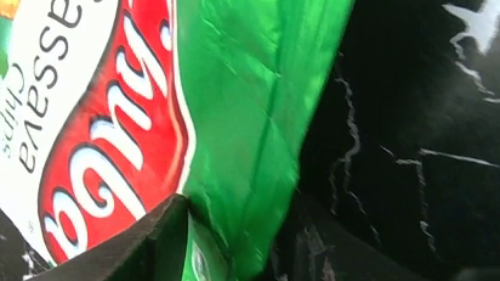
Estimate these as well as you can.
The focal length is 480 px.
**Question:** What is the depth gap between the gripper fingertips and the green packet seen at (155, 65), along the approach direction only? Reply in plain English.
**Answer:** 2.5 cm ahead.

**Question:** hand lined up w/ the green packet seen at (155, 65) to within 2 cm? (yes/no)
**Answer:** No.

